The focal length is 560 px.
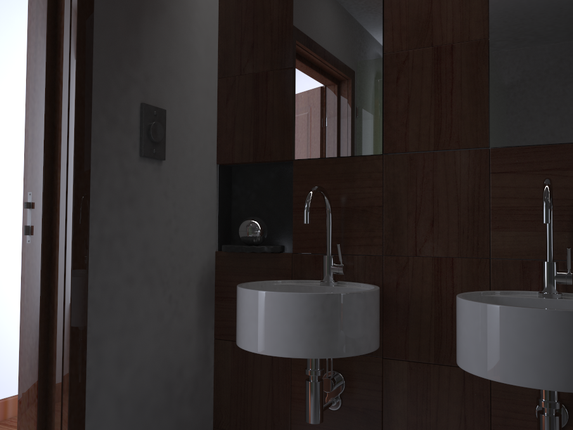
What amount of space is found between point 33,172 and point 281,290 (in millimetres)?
820

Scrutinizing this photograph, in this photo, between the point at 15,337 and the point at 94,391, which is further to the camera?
the point at 15,337

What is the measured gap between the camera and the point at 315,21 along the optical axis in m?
1.89

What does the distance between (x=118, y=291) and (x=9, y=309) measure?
1811mm

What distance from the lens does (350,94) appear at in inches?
71.8

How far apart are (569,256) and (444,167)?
0.42 m

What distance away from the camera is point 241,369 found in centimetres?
198

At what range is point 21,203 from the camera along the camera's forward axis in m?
3.13

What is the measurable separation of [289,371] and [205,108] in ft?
3.15

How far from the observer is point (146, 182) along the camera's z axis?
67.7 inches

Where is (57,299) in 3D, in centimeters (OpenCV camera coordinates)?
(-60, 22, 147)

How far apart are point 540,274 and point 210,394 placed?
118cm

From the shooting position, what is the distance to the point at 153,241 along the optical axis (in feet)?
5.73

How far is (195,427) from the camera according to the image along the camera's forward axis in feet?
6.34

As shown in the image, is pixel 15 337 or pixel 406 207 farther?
pixel 15 337

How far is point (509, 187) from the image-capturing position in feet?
5.26

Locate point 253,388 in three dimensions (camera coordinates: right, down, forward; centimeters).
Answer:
(-12, 60, 196)

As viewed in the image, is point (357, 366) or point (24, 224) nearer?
point (24, 224)

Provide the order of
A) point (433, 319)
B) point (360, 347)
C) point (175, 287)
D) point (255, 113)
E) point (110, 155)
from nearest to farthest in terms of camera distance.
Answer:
1. point (360, 347)
2. point (110, 155)
3. point (433, 319)
4. point (175, 287)
5. point (255, 113)

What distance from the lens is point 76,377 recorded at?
1.47 m

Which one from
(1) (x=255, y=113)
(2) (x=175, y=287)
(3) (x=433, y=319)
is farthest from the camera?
(1) (x=255, y=113)

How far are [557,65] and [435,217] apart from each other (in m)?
0.53

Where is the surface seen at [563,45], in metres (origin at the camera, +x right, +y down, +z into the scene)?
(0.76, -0.46, 1.55)
